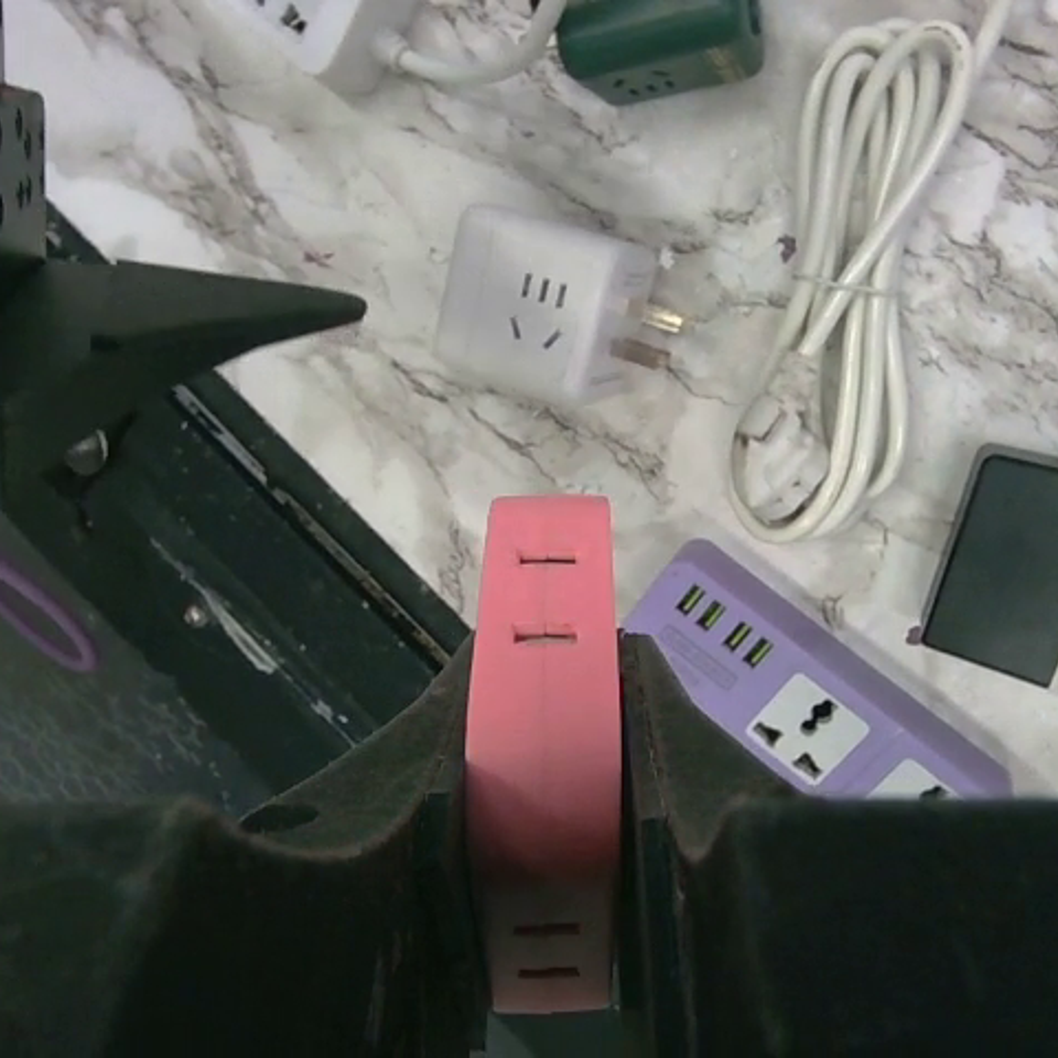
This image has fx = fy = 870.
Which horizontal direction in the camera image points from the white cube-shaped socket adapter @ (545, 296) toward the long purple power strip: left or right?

Right.

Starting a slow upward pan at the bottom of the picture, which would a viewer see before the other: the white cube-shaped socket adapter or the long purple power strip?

The long purple power strip.

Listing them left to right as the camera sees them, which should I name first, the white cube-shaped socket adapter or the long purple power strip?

The white cube-shaped socket adapter.

